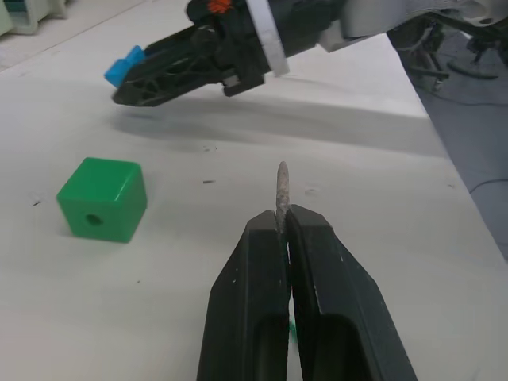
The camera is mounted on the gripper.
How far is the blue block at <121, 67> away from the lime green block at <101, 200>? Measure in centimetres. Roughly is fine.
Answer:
My estimate is 11 centimetres.
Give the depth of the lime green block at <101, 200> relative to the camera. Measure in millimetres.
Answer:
The depth is 137 millimetres.
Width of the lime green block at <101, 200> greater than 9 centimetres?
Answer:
No
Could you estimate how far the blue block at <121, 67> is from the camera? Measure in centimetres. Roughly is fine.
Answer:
It's 20 centimetres away.
